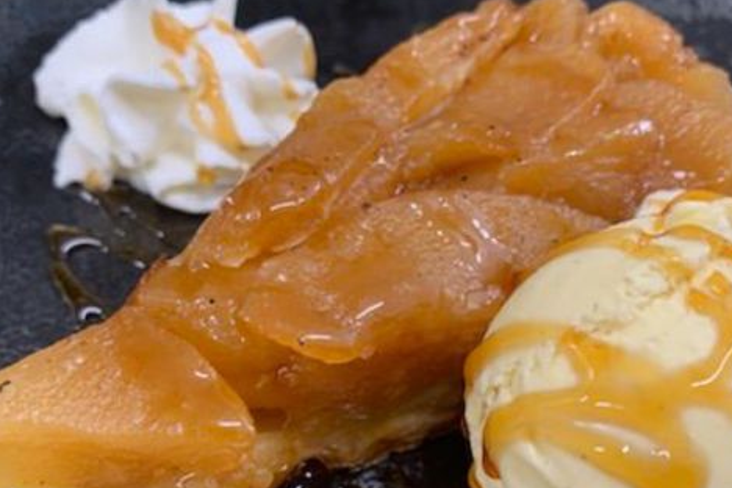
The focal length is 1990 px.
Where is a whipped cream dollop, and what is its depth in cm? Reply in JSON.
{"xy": [174, 94], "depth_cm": 32.1}
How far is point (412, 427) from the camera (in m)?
0.286
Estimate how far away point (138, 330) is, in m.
0.270
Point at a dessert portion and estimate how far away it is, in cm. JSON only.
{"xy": [333, 282], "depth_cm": 27.2}
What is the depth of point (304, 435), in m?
0.280
